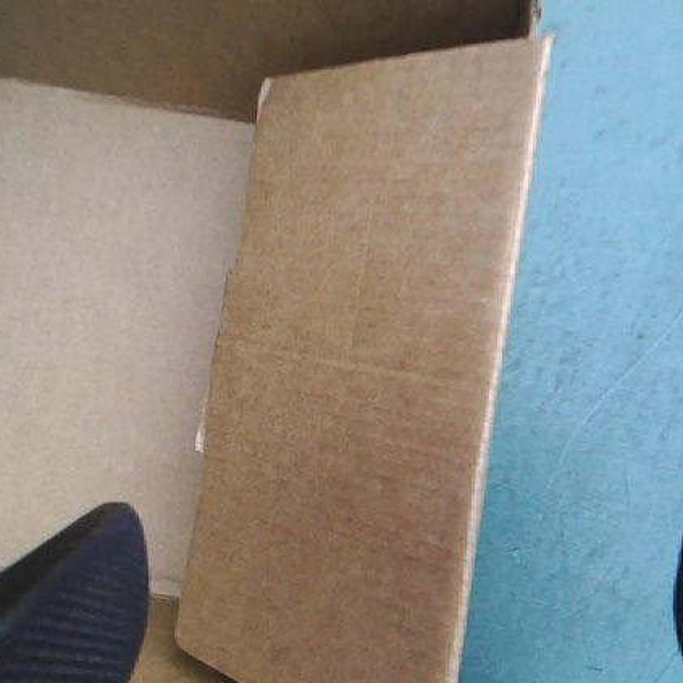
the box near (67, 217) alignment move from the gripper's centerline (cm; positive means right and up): [-12.7, 1.4]
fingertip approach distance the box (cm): 19.5
